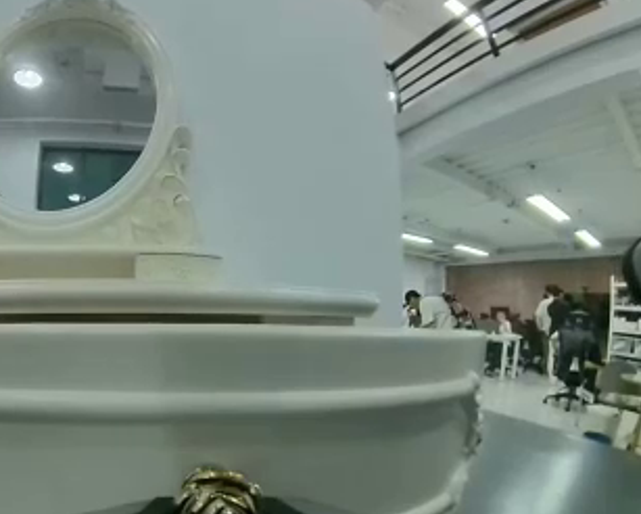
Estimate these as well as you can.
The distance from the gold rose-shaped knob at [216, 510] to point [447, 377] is 133 mm.
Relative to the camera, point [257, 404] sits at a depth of 117 mm.
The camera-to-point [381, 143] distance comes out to 1166 mm.
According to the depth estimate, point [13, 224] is 478 mm from the camera.
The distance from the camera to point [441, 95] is 3191 mm.
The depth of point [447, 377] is 164 mm.
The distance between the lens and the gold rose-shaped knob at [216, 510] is 82 mm.
